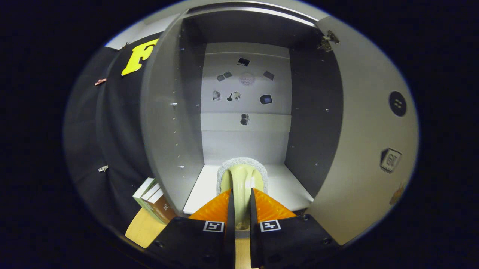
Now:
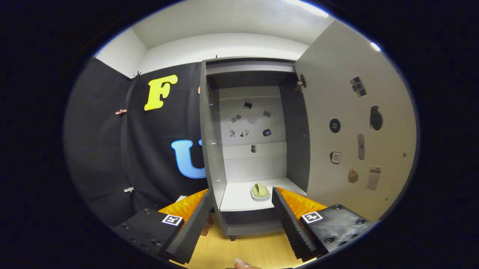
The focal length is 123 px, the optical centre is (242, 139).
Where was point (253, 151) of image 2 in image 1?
[243, 122]
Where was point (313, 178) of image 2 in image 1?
[332, 181]
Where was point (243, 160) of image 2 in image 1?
[228, 135]
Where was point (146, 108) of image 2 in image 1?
[123, 73]
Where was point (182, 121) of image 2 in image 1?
hidden
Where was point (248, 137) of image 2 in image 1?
[238, 102]
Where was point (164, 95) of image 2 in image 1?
[144, 57]
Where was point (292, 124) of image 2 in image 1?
[306, 92]
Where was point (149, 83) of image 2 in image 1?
[134, 49]
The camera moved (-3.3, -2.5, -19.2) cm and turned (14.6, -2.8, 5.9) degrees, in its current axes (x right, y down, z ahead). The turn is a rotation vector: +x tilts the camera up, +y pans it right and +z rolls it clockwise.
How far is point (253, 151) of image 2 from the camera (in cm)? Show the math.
Same point in image 1: (243, 122)
Lens distortion: small
With the camera's turn undone = (243, 122) rotated by (-14.6, 2.8, -5.9) degrees = (249, 153)
Disparity in x = 249 - 253 = -4 px, too small to triangulate
Estimated depth ≈ 64.8 cm
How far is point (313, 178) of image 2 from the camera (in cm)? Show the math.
Same point in image 1: (332, 181)
Lens distortion: too large to triangulate
Estimated depth ≈ 35.6 cm
